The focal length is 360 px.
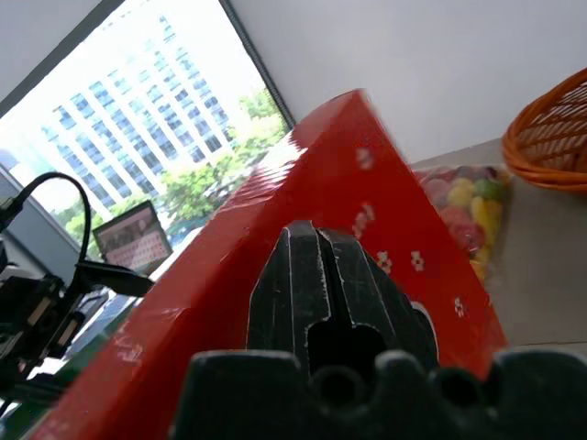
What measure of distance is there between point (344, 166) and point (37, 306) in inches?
9.08

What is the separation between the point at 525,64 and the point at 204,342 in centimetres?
68.8

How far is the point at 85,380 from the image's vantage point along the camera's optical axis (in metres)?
0.118

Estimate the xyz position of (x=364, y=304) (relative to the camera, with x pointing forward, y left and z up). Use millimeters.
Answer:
(66, -14, -15)

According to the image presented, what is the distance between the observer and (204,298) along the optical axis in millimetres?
109

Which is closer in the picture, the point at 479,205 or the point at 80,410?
the point at 80,410

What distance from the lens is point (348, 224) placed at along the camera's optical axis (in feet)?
0.481

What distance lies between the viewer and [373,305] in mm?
67

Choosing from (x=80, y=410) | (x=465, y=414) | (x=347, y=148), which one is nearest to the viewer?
(x=465, y=414)

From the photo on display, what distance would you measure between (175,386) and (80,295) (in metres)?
0.217

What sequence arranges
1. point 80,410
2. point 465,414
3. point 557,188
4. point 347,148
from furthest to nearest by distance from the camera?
point 557,188 → point 347,148 → point 80,410 → point 465,414

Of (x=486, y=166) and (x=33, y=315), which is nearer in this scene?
(x=33, y=315)

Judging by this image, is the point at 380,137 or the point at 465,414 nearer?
the point at 465,414

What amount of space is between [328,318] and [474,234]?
0.342 meters

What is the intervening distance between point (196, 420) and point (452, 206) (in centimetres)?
38.5

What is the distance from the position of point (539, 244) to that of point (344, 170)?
0.891ft

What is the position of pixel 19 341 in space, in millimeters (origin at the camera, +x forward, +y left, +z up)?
(232, 174, -78)

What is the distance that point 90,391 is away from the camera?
10.9cm

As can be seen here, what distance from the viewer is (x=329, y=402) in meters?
0.057

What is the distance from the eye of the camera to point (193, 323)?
0.354ft

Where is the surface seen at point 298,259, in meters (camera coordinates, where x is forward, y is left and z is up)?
(0.077, -0.002, -0.008)

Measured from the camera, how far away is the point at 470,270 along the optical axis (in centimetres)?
23.5

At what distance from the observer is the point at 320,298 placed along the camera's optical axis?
6.6 centimetres
